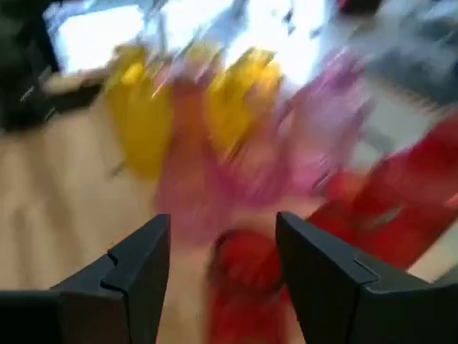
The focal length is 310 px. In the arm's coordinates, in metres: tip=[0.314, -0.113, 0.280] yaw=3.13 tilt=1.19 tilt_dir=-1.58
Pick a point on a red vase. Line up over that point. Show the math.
Red vase: pixel (413, 199)
Where the gripper would land: below the picture
Offset right in the picture ≈ 0.117 m
Offset up in the picture ≈ 0.055 m
Picture right, in the arm's axes = (cos(yaw), sin(yaw)) = (cos(3.13), sin(3.13)) = (-1.000, 0.012)
Picture up, in the arm's axes = (-sin(yaw), cos(yaw)) = (-0.012, -1.000)
Move = offset right × picture right + offset up × picture up = 0.117 × (-1.000, 0.012) + 0.055 × (-0.012, -1.000) = (-0.118, -0.054) m
Goal = tip + move = (0.314, -0.113) + (-0.118, -0.054) = (0.196, -0.167) m
Length of the move = √((-0.118)² + (-0.054)²) = 0.130 m
Lined up before the move (within 0.02 m)? 0.130 ≥ 0.02, so no
